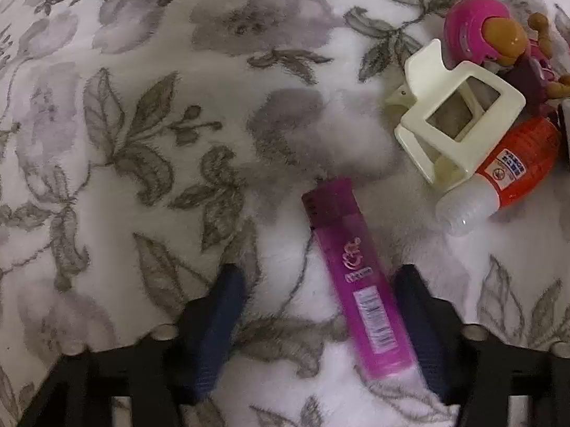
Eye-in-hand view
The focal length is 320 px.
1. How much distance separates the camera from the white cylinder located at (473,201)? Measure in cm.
11.5cm
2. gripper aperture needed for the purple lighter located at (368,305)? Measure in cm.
1.9cm
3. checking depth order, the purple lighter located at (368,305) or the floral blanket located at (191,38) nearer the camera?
The purple lighter
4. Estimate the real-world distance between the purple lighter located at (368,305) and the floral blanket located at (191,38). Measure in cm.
15.0cm
